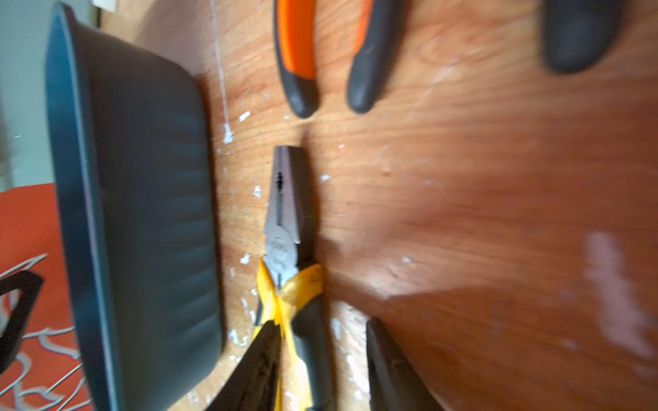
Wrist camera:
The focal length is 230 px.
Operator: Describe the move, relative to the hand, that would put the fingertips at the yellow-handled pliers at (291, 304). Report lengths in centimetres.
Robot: 1.5cm left, 0.4cm up and 1.0cm forward
